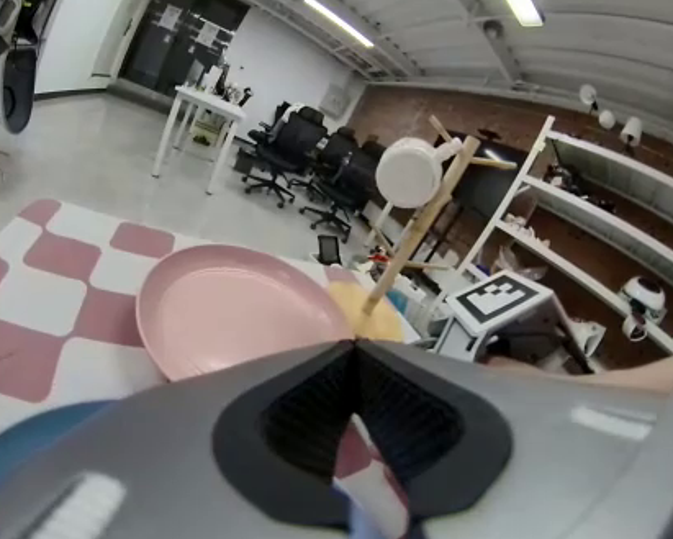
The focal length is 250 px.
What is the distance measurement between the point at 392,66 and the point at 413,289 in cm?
422.3

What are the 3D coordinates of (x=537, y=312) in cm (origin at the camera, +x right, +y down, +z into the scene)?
(13.9, 3.5, 14.4)

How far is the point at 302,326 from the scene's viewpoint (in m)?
0.340

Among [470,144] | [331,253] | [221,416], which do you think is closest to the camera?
[221,416]

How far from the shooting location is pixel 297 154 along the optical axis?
2620 mm

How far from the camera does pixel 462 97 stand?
2688mm

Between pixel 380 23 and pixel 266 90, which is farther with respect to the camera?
pixel 266 90

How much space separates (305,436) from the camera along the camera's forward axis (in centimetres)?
8.2

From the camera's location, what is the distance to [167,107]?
10.912 ft

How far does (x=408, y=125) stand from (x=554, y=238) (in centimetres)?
279.6

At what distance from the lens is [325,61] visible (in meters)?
3.869

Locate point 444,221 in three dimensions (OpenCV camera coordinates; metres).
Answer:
(1.218, -0.511, 2.584)

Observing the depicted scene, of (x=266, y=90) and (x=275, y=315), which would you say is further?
(x=266, y=90)

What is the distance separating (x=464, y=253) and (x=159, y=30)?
6.116 metres

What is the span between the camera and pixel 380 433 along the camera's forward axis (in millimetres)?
99

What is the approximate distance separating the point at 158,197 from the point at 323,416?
204.2cm

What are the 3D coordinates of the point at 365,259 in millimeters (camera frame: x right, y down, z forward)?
(207, -66, 1724)

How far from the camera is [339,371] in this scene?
10.4 centimetres

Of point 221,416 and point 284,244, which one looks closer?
point 221,416

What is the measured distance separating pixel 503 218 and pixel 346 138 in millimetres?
2642

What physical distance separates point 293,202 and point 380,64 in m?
3.238

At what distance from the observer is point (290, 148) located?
2.657 m

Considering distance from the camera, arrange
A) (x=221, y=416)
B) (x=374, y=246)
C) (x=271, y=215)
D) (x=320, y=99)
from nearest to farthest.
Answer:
(x=221, y=416) → (x=271, y=215) → (x=374, y=246) → (x=320, y=99)
